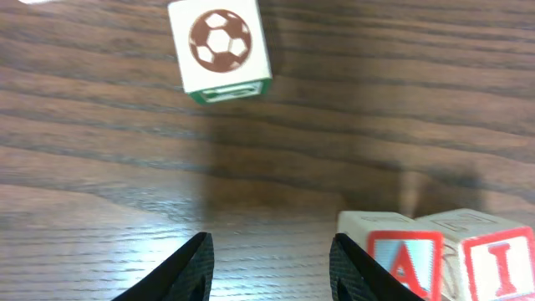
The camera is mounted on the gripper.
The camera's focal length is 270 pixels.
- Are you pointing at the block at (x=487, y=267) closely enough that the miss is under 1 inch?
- no
